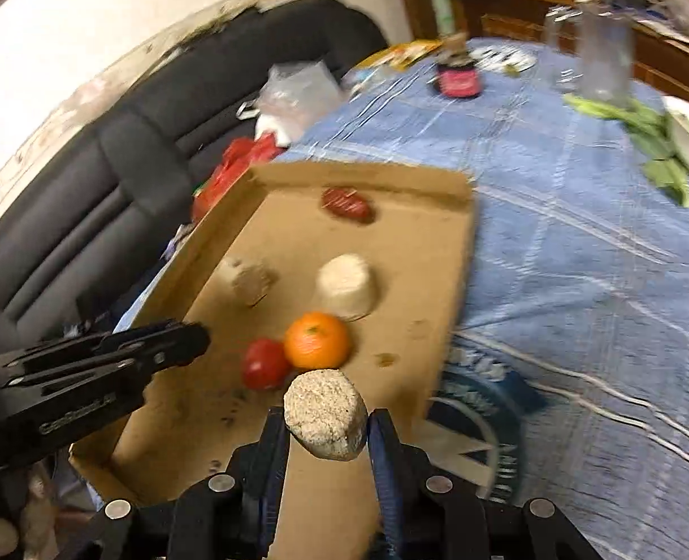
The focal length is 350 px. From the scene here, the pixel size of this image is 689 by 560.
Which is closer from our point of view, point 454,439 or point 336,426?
point 336,426

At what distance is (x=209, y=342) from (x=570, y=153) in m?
0.357

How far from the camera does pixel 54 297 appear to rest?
807mm

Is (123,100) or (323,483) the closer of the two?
(323,483)

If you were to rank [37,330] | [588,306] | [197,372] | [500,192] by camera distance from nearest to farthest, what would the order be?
[588,306] < [197,372] < [500,192] < [37,330]

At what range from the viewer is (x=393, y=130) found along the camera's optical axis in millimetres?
360

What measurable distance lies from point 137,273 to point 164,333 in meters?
0.958

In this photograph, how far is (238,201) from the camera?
0.307 meters

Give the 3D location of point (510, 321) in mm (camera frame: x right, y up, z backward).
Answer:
(105, -23, -200)

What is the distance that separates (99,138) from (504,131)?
1.045 m

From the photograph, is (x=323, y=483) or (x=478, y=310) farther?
(x=478, y=310)

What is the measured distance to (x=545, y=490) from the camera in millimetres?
135

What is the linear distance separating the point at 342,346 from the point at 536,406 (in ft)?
0.387

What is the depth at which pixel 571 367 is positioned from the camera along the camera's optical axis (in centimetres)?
17.0

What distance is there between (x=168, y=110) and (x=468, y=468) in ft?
3.647

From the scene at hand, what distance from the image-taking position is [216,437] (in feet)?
0.628

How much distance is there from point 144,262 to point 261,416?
0.944 meters

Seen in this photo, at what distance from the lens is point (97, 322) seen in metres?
0.773

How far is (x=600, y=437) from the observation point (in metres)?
0.140

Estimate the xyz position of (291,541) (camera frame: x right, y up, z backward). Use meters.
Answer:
(-0.027, -0.139, -0.146)

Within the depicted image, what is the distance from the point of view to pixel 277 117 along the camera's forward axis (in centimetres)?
73.4

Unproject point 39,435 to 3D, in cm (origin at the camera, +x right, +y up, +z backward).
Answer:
(-9.7, -4.5, -7.0)

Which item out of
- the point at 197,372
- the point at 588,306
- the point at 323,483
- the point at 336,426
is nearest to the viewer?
the point at 336,426
